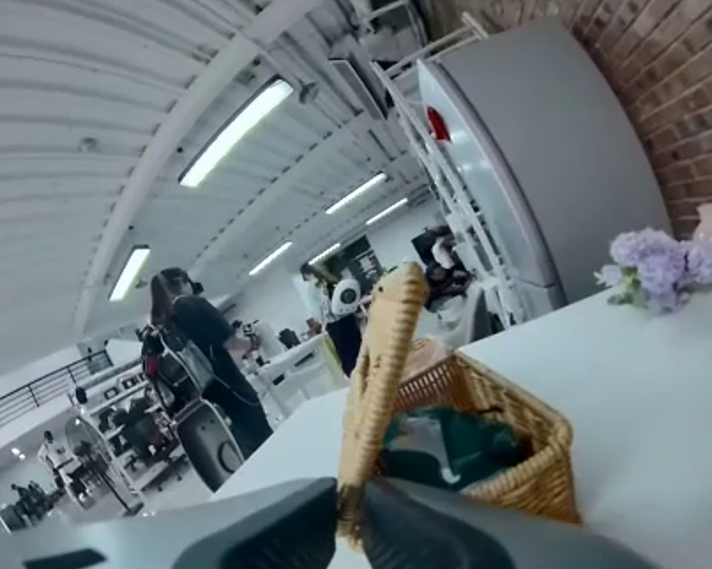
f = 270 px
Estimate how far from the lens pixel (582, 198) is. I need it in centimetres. around 69.1 centimetres
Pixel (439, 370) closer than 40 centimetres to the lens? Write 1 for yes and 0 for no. 1
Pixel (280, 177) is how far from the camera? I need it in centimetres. around 376.1 centimetres
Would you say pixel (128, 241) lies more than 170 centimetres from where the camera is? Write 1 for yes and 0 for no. 1
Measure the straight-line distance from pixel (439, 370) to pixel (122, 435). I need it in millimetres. around 4833 millimetres
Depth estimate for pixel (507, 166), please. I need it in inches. around 29.7 inches
